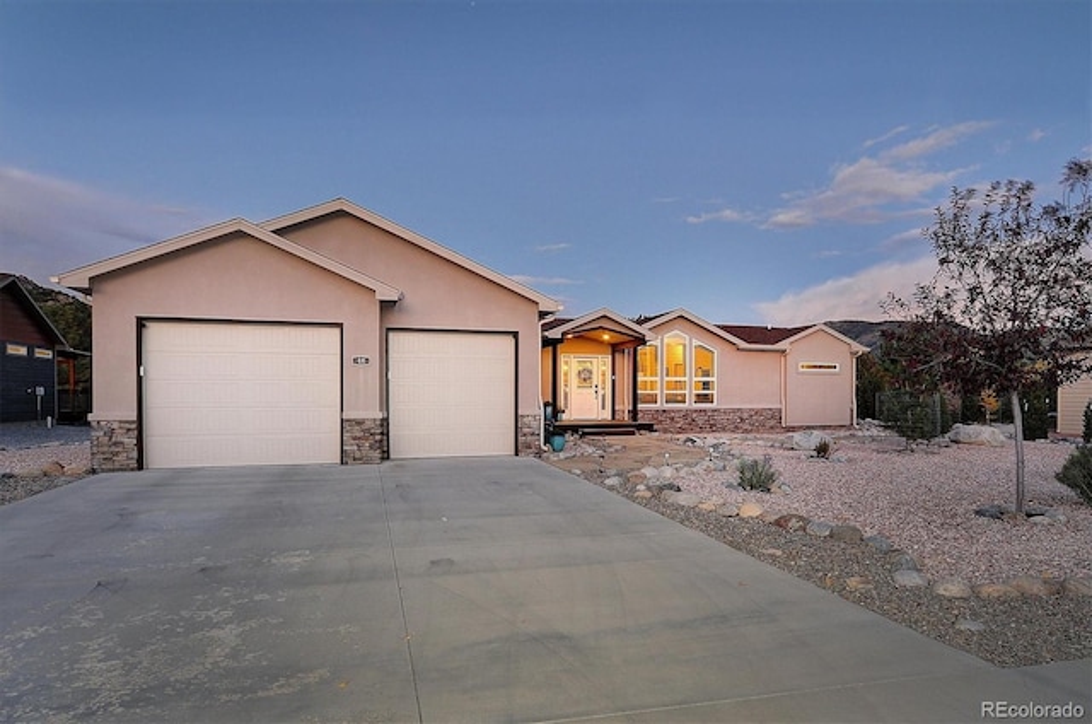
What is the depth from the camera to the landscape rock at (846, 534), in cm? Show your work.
Edges: (830, 532), (863, 536)
True span across the line of sight ≈ 34.0 cm
Span in the image = √((863 − 830)² + (536 − 532)²) = 33 px
Focal length ≈ 620 px
Distance = focal length × true span / span in the image = 620 × 34.0 / 33 = 638.8 cm
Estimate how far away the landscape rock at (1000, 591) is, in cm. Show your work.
Edges: (975, 591), (1017, 591)
True span across the line of sight ≈ 31.9 cm
Span in the image = 1017 − 975 = 42 px
Distance = focal length × true span / span in the image = 620 × 31.9 / 42 = 470.9 cm
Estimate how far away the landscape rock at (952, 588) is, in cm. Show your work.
Edges: (933, 588), (971, 589)
True span across the line of sight ≈ 29.0 cm
Span in the image = √((971 − 933)² + (589 − 588)²) = 38 px
Distance = focal length × true span / span in the image = 620 × 29.0 / 38 = 473.2 cm
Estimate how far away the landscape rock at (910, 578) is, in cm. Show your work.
Edges: (892, 578), (927, 578)
True span across the line of sight ≈ 27.9 cm
Span in the image = 927 − 892 = 35 px
Distance = focal length × true span / span in the image = 620 × 27.9 / 35 = 494.2 cm
